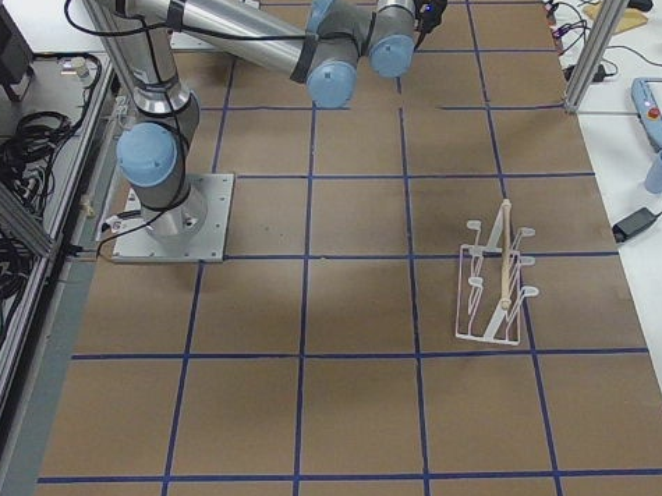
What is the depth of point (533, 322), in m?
1.095
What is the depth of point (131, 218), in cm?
121.1
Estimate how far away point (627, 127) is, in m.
1.483
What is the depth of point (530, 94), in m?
1.446
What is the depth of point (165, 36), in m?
0.960
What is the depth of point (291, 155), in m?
1.341
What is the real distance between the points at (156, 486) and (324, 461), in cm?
30.7
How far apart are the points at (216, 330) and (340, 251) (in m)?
0.327
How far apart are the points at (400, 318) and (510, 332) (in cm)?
23.1
